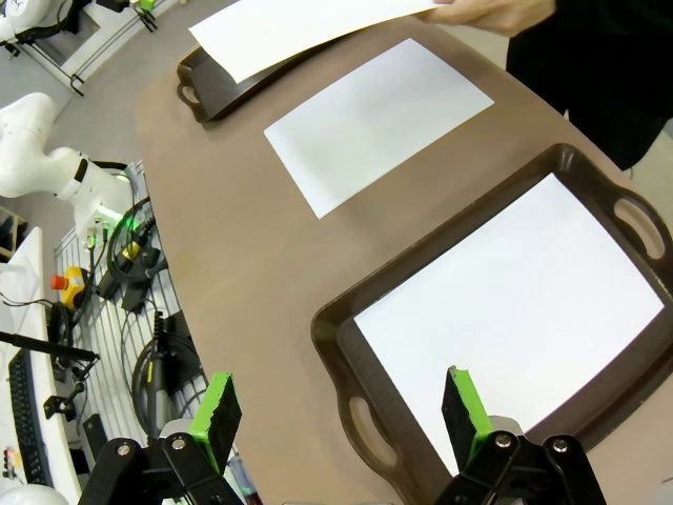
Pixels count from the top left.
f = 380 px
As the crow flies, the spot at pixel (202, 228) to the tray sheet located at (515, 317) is 46 cm.
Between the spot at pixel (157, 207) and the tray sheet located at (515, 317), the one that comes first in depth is the tray sheet located at (515, 317).
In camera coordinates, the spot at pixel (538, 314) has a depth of 36 cm.
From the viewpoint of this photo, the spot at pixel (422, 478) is 35 cm away.
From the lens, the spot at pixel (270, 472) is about 41 cm away.
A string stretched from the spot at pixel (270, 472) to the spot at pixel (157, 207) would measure 48 cm.
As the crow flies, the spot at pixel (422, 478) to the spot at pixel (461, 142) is 41 cm.
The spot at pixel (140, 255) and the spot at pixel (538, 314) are 77 cm apart.
